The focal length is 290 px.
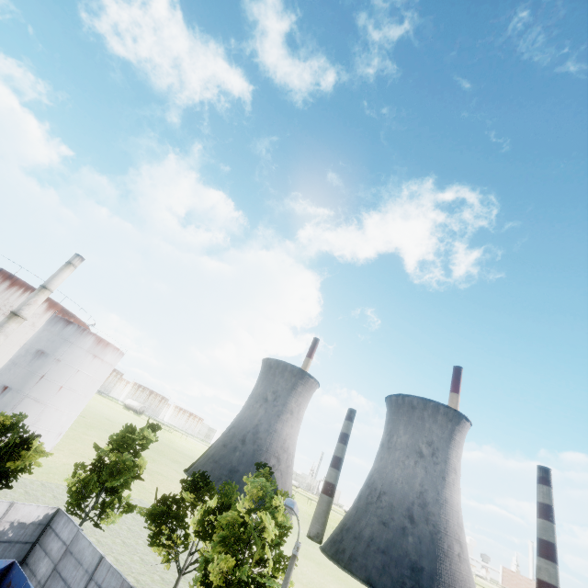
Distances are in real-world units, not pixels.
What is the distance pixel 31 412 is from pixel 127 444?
30879 mm

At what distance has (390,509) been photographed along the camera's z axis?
231 feet

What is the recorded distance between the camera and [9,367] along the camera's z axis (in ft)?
142

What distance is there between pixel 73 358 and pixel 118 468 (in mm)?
31673

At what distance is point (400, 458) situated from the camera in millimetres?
78375

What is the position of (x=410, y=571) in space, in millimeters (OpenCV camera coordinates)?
(23991, 57179, 60688)

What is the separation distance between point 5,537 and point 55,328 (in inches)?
1467

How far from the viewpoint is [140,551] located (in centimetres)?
2833

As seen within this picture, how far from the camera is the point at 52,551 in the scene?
1748cm

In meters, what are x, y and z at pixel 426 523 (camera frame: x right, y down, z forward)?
(30.37, 52.43, 67.25)

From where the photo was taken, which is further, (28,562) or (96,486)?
(96,486)

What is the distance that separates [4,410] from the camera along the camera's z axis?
40312 millimetres

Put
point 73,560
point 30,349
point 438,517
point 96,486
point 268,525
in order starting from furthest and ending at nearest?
point 438,517
point 30,349
point 96,486
point 73,560
point 268,525

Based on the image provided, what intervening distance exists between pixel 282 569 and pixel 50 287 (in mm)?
46731

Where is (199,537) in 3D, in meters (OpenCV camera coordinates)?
(-6.08, 15.68, 18.97)

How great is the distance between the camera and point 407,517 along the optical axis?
6819 cm

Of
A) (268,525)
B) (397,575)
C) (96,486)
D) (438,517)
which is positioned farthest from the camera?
(438,517)

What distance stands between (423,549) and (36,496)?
239 feet

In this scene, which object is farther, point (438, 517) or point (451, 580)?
point (438, 517)

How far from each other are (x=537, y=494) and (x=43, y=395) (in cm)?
10730

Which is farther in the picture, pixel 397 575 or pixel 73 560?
pixel 397 575

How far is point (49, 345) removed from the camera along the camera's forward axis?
44.9m

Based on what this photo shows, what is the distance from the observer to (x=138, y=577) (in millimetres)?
23953
